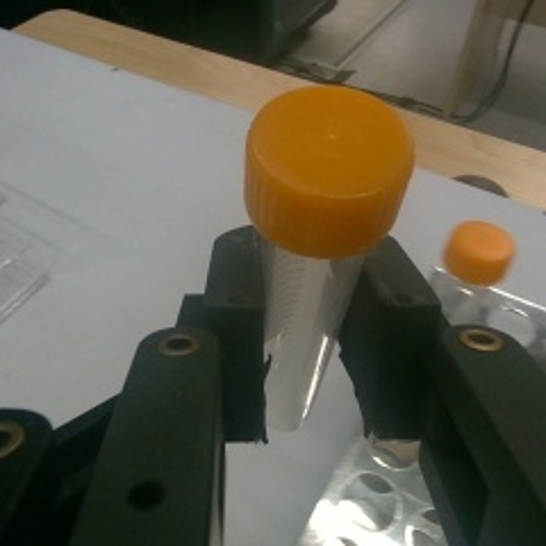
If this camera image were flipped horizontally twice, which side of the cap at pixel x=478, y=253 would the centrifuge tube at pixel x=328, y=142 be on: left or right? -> Left
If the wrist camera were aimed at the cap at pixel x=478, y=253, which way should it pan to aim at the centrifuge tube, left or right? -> Left
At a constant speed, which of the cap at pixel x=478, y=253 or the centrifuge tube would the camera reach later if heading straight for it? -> The cap
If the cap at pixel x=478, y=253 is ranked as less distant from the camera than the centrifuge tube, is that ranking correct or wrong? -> Wrong
